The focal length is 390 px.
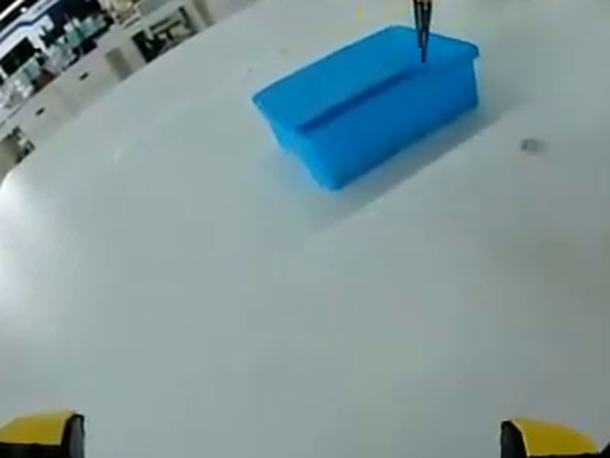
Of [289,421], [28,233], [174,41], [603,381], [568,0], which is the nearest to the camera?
[603,381]

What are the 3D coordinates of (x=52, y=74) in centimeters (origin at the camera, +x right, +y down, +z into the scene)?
(-309.2, -191.2, 379.0)

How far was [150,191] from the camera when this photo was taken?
407mm

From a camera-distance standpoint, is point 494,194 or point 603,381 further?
point 494,194

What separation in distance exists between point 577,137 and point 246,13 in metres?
0.903

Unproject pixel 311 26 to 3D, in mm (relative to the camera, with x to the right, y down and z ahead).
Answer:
(13, -348, 607)

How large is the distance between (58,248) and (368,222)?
0.385 m

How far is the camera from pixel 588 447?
6.9 centimetres

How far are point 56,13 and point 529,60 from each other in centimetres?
538.4

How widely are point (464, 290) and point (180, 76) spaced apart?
2.250 ft

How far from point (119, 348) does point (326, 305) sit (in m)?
0.164

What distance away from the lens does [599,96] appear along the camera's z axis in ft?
0.823

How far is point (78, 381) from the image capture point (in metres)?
0.253

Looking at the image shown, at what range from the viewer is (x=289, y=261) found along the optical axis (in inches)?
10.23

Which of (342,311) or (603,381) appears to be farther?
(342,311)

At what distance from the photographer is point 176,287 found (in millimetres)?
285

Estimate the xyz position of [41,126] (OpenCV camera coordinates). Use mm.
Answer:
(-1703, -671, 2046)

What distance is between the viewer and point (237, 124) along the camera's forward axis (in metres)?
0.433

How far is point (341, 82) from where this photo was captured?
355 millimetres

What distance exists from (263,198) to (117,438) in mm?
215

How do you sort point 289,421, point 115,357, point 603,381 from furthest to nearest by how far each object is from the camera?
point 115,357 → point 289,421 → point 603,381

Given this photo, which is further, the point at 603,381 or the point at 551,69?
the point at 551,69

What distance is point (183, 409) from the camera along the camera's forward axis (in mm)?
209
